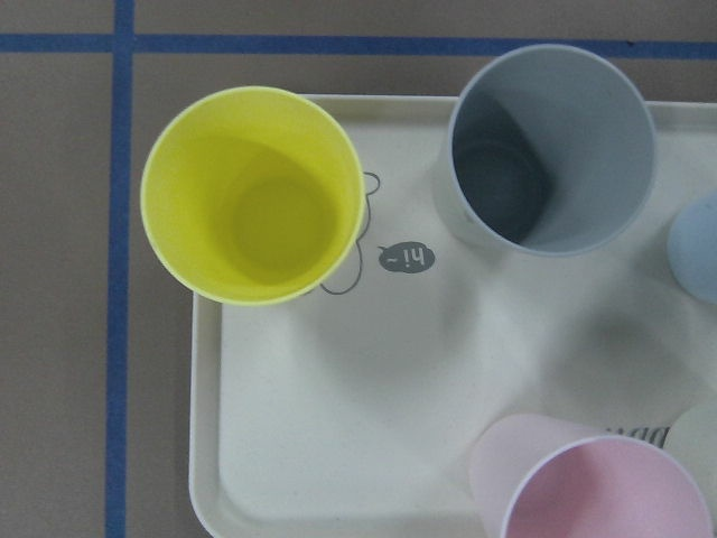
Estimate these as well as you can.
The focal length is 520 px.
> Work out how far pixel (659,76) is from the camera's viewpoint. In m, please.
0.277 m
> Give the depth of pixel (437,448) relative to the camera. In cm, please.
26.1 cm
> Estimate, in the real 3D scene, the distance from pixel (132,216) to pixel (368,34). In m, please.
0.152 m
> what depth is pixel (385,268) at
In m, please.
0.263 m
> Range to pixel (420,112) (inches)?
10.4 in
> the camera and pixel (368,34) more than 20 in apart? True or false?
False
